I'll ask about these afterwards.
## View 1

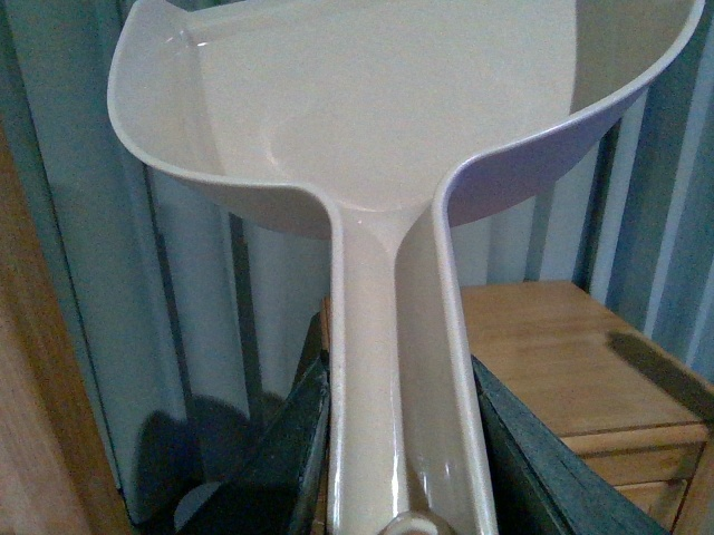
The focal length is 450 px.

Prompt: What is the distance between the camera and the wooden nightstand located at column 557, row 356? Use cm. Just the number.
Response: 64.8

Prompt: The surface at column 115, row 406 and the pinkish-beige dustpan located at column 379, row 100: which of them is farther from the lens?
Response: surface at column 115, row 406

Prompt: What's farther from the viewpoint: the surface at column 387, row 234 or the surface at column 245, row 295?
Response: surface at column 245, row 295

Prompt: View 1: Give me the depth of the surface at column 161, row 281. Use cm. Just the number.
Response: 80.8

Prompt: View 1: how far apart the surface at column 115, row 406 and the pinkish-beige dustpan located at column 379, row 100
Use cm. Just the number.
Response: 82.6

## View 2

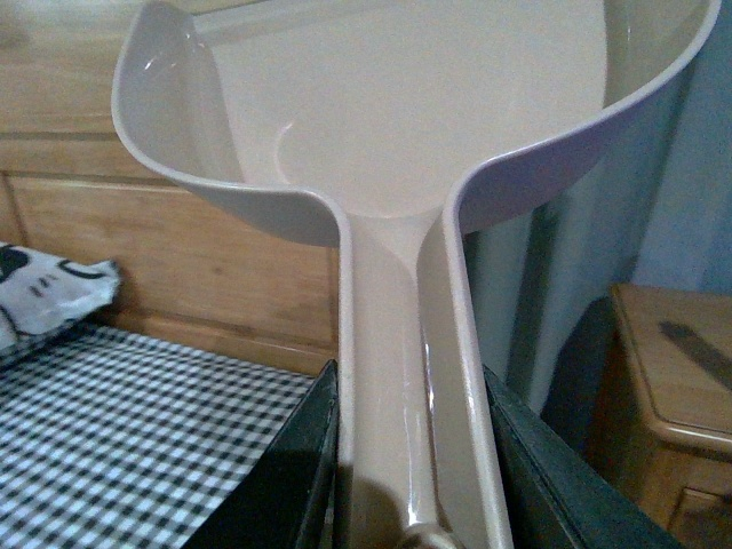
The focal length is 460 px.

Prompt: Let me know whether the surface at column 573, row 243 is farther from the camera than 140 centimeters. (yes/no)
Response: No

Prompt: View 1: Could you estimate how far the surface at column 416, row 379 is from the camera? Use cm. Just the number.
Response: 9.3

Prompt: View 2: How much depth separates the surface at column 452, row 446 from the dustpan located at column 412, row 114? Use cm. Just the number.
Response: 12.0

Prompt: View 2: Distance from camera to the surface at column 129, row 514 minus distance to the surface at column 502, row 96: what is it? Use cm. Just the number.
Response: 28.1

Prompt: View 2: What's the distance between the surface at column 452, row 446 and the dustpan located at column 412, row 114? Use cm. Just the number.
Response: 15.8

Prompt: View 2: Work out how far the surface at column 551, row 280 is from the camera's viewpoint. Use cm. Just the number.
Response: 72.8

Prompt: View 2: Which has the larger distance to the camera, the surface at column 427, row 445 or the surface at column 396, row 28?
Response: surface at column 396, row 28

